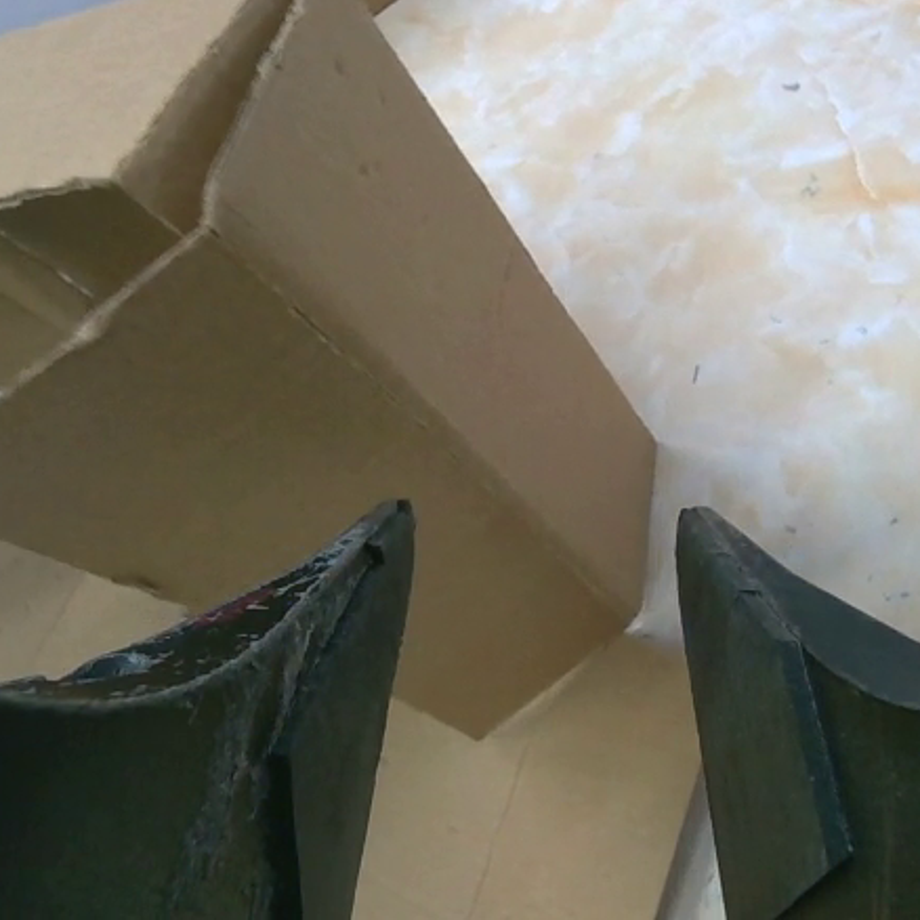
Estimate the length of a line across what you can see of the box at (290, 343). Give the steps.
Physical size ≈ 12.2 cm
Endpoints: (3, 536), (495, 206)
Apparent size = √((495 − 3)² + (536 − 206)²) = 592 px
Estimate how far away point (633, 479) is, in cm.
25.4
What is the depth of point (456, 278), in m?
0.175
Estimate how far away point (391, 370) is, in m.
0.147
